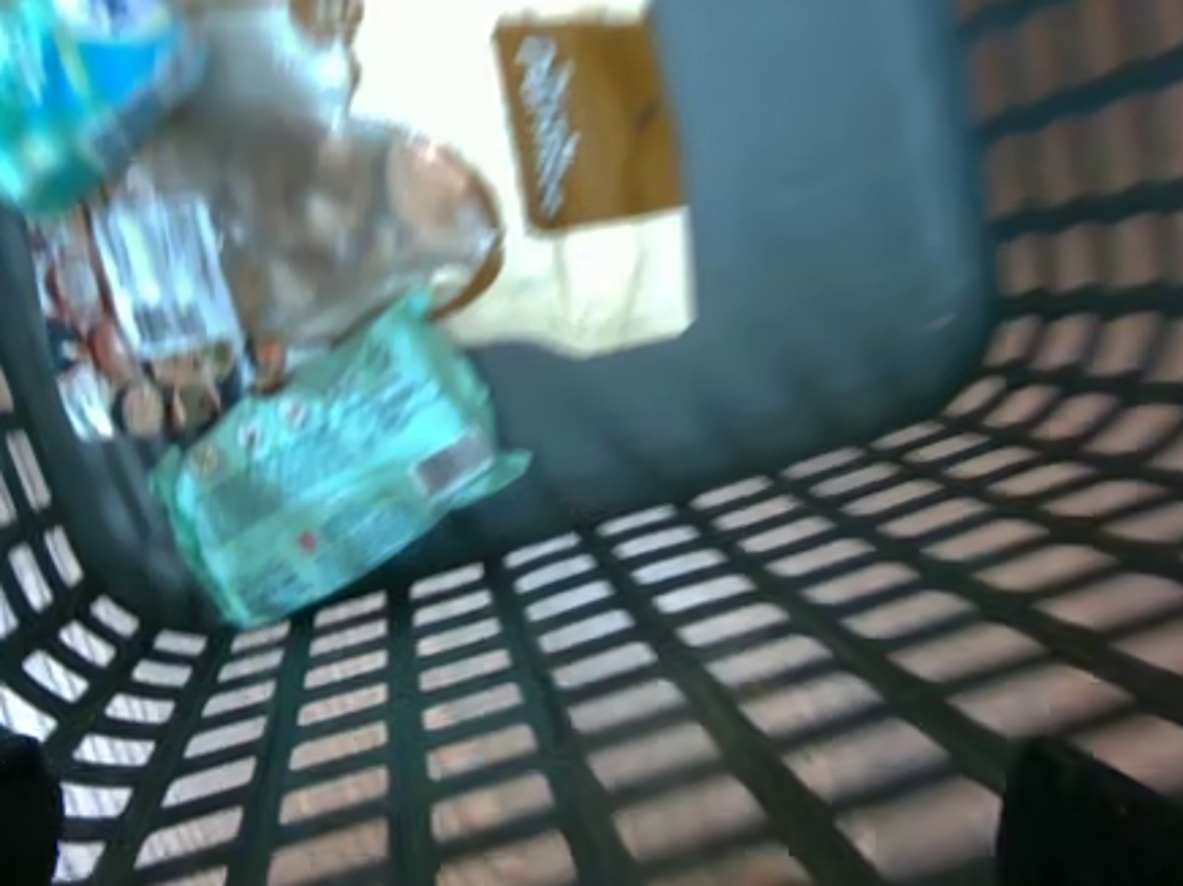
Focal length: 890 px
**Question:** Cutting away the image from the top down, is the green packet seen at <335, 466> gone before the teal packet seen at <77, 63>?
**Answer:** No

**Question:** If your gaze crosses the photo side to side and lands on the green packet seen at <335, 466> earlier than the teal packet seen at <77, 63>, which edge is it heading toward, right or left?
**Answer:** Left

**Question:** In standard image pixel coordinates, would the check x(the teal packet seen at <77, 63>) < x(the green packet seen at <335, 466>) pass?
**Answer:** Yes

